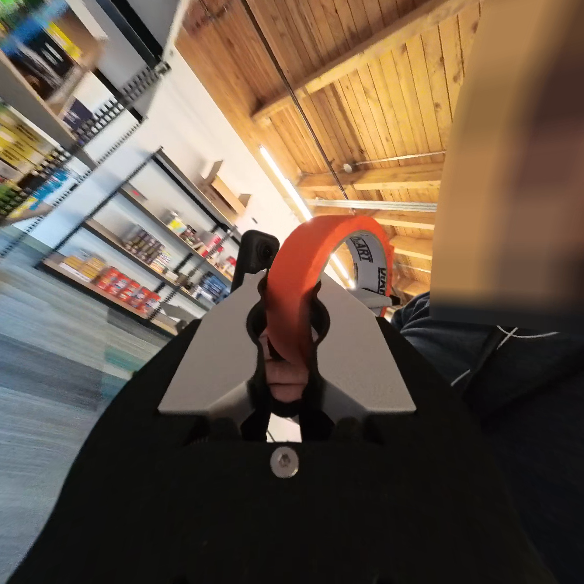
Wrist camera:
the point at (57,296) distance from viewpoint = 231 centimeters
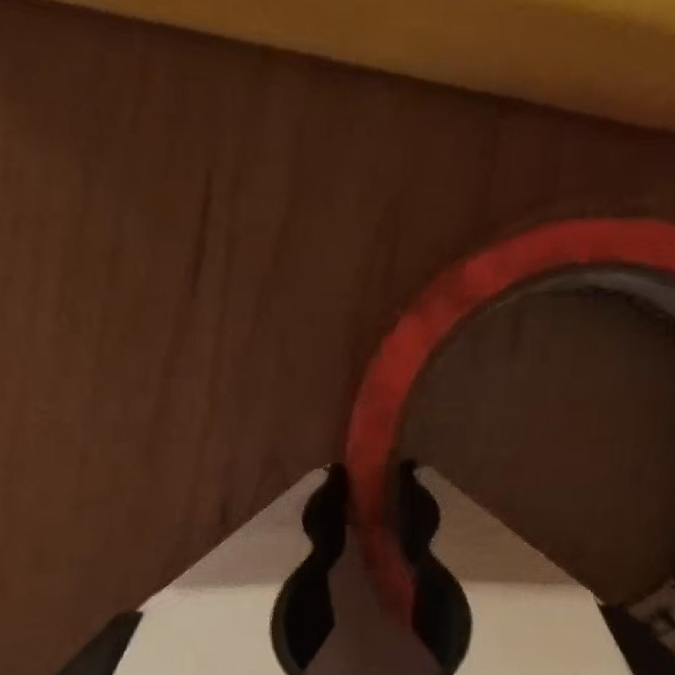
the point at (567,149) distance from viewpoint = 16 centimeters
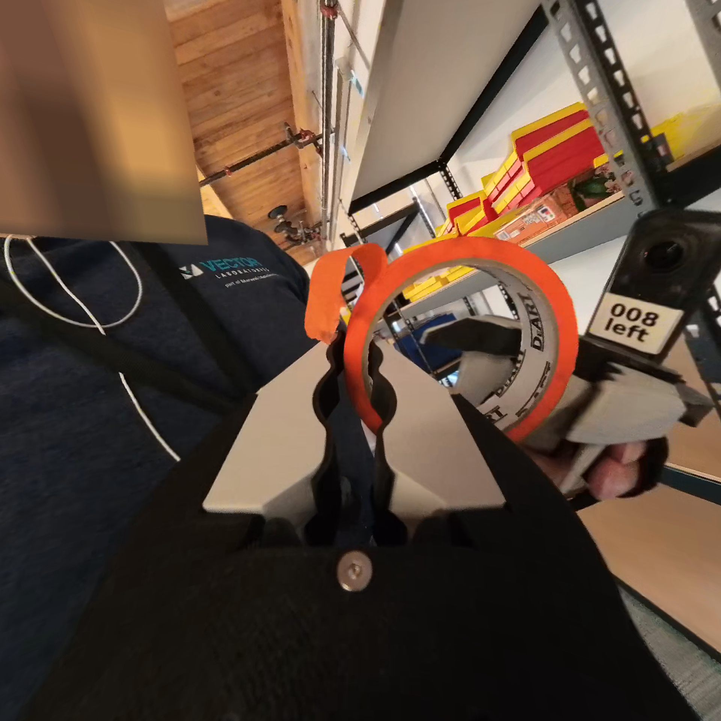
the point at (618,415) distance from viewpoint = 9 centimeters
